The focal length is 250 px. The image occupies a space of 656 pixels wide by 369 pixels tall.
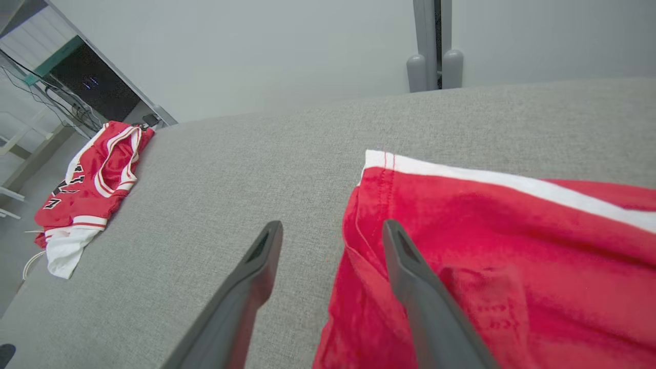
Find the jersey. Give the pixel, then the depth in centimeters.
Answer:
(91, 180), 41.1 centimeters

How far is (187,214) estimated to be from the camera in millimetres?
285

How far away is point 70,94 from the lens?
4.695ft

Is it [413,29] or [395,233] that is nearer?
[395,233]

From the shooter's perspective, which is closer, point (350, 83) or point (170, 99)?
point (350, 83)

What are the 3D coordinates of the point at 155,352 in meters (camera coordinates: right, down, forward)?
(-0.141, 0.120, 0.203)

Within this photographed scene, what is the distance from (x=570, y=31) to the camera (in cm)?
41.6

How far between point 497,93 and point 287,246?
24.3 cm

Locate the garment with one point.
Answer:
(487, 230)

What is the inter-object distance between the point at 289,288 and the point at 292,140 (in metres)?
0.179

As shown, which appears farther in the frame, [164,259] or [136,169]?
[136,169]

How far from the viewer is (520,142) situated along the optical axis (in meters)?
0.194

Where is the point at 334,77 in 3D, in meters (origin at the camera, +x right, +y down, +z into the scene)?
(0.017, -0.331, 0.646)

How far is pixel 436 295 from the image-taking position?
0.235ft

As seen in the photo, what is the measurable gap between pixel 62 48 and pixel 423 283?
7.677 feet

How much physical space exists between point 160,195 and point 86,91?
1.837 metres

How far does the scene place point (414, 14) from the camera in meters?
0.477

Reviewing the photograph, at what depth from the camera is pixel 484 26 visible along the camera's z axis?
0.459 m

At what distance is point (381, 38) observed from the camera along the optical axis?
0.534m
